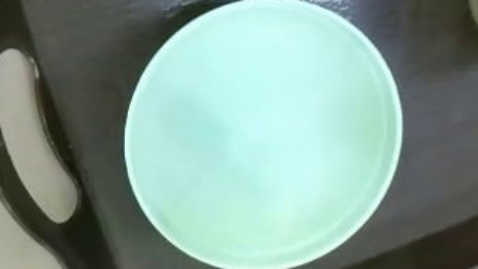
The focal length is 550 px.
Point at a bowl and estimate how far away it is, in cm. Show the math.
Location: (262, 132)
Edges: (124, 135), (402, 135)
Span in the image = 402 - 124 = 278 px
Real span ≈ 11.5 cm
Distance = focal length * real span / span in the image = 550 * 11.5 / 278 = 22.8 cm
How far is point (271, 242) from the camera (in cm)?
23.5
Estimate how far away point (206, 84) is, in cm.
22.8
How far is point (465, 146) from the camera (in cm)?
29.1
